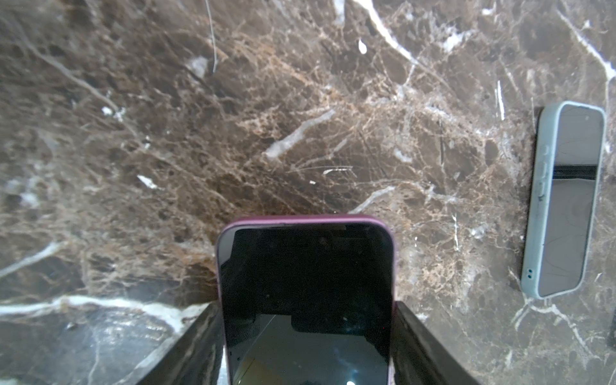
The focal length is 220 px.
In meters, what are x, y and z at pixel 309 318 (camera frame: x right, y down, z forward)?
(0.002, 0.049, 0.089)

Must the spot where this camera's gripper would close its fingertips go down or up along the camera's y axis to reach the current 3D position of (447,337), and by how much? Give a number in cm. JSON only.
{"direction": "down", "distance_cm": 4.9}

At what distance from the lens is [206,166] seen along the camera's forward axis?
0.315ft

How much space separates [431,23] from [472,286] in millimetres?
172

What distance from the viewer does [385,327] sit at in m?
0.089

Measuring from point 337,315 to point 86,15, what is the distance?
0.143m

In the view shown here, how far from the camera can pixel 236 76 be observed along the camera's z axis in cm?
9.7

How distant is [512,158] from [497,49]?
7.5cm

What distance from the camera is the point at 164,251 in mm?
93

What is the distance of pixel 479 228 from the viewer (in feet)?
0.527

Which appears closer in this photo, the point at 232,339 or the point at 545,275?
the point at 232,339

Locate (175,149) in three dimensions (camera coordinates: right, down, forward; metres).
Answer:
(-0.055, -0.017, 0.092)

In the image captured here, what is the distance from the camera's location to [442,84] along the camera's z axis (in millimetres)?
137

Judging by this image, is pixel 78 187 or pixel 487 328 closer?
pixel 78 187

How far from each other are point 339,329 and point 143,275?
3.35 inches

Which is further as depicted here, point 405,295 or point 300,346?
point 405,295

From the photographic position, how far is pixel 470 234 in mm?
157

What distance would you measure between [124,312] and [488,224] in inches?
8.98

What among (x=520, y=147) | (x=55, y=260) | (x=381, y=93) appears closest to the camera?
(x=55, y=260)

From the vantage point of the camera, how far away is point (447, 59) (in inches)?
5.39

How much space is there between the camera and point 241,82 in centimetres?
9.8

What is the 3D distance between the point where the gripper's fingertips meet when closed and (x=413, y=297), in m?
0.089

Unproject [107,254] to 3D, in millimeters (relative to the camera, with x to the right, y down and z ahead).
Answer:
(-79, 23, 87)

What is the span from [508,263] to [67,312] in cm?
27.5

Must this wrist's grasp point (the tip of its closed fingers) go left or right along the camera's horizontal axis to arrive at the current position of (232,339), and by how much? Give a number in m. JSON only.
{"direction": "left", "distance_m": 0.029}

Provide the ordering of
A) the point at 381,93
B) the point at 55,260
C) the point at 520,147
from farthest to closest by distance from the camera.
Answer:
1. the point at 520,147
2. the point at 381,93
3. the point at 55,260

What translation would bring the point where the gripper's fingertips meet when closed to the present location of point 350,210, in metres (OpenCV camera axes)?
(0.026, -0.041, 0.028)
